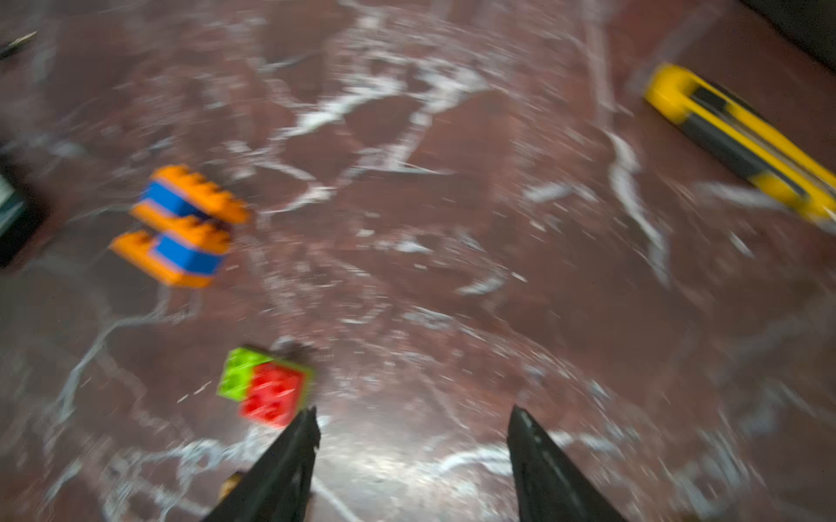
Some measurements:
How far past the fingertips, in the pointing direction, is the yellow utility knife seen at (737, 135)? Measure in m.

0.157

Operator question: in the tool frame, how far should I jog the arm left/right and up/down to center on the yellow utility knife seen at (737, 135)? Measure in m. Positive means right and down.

0.226, -0.067

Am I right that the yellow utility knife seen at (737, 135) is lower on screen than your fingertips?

No.

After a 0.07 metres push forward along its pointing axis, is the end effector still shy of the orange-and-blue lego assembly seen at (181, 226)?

Yes.

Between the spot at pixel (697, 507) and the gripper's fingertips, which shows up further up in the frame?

The gripper's fingertips.

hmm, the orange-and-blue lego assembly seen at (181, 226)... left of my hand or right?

left

